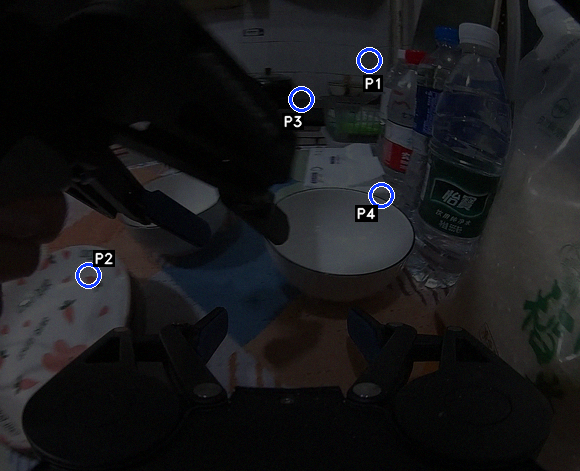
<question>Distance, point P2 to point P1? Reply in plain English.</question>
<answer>The straight-line distance between point P2 and point P1 is 176.9 cm.</answer>
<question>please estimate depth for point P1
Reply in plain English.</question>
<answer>Point P1 is at a depth of 130.4 cm.</answer>
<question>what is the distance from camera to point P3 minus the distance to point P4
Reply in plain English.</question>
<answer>Seen from the camera, point P3 lies further off than point P4 by about 116.8 cm.</answer>
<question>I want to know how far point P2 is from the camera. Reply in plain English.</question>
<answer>In this image, the depth of point P2 is roughly 20.2 cm.</answer>
